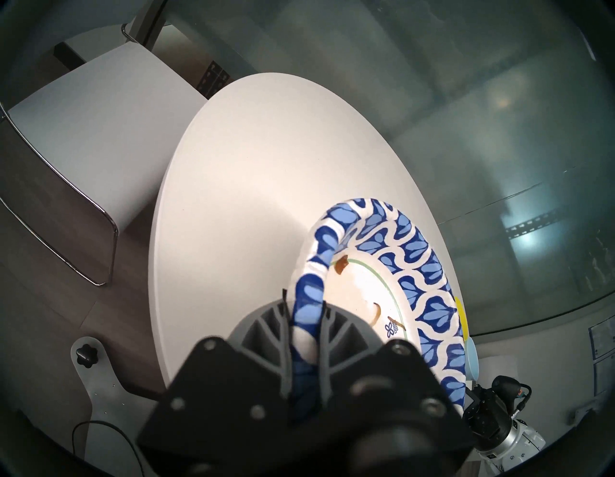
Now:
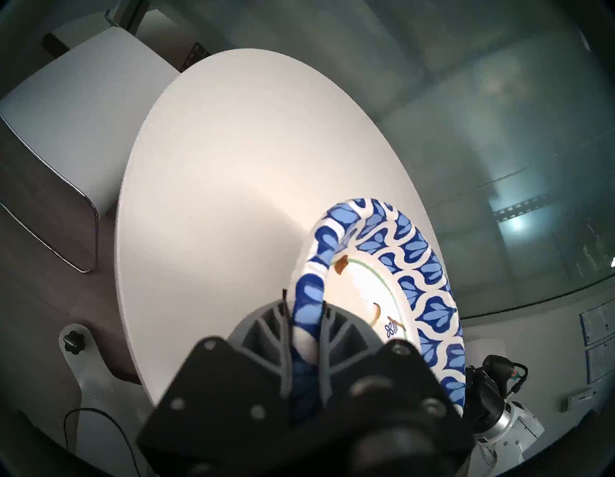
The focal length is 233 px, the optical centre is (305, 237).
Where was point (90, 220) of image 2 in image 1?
[108, 235]
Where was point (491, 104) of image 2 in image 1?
[502, 121]
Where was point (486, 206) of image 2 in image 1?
[498, 223]
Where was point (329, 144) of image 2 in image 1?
[345, 165]
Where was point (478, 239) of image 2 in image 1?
[490, 255]
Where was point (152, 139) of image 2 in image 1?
[182, 164]
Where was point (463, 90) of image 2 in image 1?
[474, 108]
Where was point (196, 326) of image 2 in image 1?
hidden
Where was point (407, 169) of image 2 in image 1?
[419, 186]
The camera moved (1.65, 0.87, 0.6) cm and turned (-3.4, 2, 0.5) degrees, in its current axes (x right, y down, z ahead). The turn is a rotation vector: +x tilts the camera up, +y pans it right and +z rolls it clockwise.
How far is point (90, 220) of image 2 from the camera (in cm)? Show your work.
Match in image 1: (108, 235)
Lens distortion: too large to triangulate
Estimated depth ≈ 68.6 cm
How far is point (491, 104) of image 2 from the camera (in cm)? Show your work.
Match in image 1: (502, 121)
Lens distortion: too large to triangulate
Estimated depth ≈ 62.9 cm
